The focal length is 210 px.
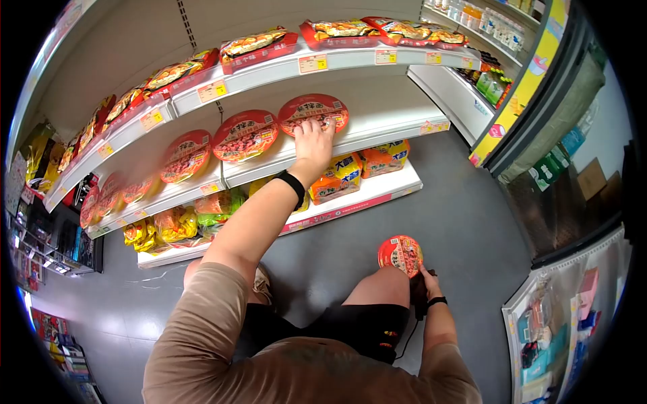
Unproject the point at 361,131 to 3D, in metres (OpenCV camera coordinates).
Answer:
(0.117, -0.178, 0.578)

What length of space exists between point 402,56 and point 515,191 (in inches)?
59.83

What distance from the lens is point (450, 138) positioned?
1227mm

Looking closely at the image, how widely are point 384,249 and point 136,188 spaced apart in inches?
36.14

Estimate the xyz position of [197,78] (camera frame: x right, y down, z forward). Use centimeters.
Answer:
(-21.3, -19.6, 26.9)

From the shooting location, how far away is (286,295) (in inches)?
31.47

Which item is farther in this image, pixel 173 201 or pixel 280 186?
pixel 173 201

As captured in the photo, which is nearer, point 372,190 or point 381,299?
point 381,299

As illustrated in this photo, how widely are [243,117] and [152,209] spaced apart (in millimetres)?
407

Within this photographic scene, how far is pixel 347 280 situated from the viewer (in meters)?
0.829

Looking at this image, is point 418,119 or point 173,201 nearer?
point 173,201

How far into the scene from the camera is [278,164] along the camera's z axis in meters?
0.541

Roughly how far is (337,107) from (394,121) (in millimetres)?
189

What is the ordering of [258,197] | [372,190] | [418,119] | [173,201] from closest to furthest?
1. [258,197]
2. [173,201]
3. [418,119]
4. [372,190]

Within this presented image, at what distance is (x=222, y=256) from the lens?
0.844 ft

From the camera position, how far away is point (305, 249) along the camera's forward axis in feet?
2.947

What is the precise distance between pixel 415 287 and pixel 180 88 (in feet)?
3.019

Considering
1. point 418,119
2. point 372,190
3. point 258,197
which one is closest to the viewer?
point 258,197

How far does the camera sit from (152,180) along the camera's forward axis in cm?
45.4

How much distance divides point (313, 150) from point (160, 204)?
0.487 meters

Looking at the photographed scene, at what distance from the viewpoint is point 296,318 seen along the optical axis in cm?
72.9

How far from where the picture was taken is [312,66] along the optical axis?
31.9cm

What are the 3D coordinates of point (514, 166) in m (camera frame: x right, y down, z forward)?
(1.305, -0.176, 0.934)
